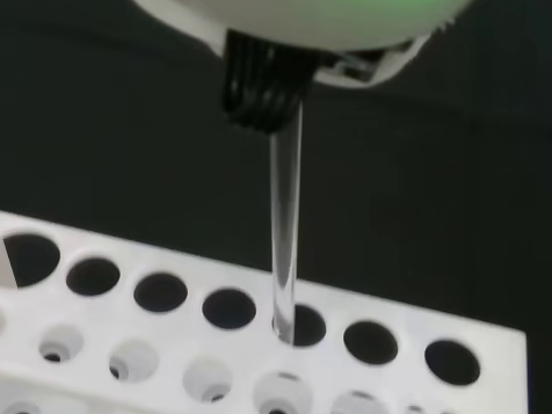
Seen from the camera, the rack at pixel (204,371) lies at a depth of 27.0 cm.
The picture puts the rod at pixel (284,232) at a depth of 22.7 cm.
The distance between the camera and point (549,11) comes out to 62.0 cm.
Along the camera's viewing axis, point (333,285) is 40.5 cm out.
